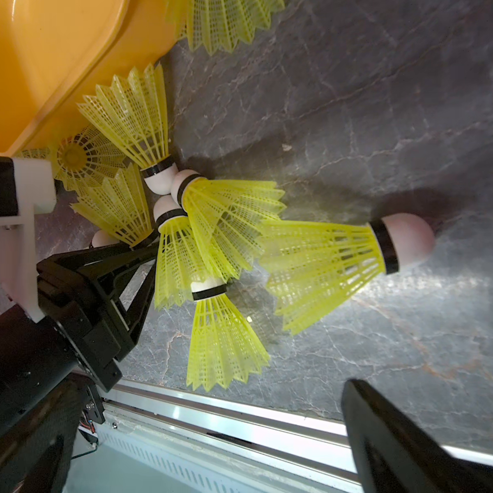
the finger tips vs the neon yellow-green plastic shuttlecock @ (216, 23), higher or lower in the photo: lower
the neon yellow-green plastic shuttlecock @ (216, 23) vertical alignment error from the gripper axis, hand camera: up by 4.8 in
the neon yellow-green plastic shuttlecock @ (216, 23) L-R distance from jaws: right by 0.1 in
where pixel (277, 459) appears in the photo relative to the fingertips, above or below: below
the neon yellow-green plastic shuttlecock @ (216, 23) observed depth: 6.3 in
